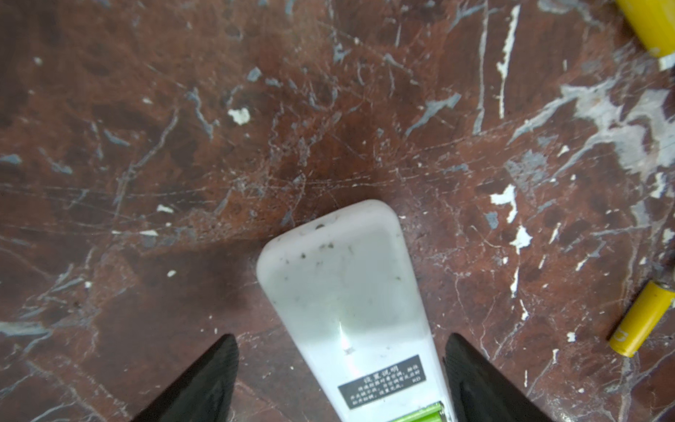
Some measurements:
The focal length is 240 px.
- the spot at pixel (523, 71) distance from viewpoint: 8.5 centimetres
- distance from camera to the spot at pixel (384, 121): 8.6 centimetres
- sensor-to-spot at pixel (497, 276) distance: 11.8 centimetres
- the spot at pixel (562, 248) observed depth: 11.6 centimetres
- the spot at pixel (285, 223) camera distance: 9.7 centimetres
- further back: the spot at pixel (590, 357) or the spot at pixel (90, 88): the spot at pixel (590, 357)
